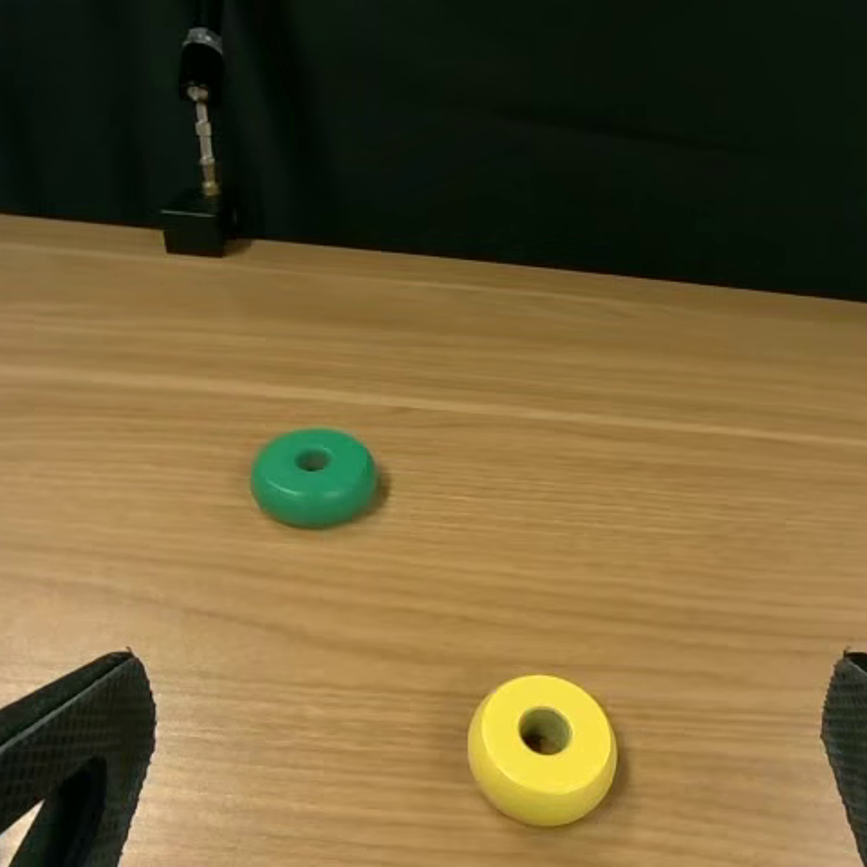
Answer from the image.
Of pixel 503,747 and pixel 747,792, pixel 747,792 is lower.
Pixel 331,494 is 0.7 inches above the table.
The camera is 9.0 inches above the table.
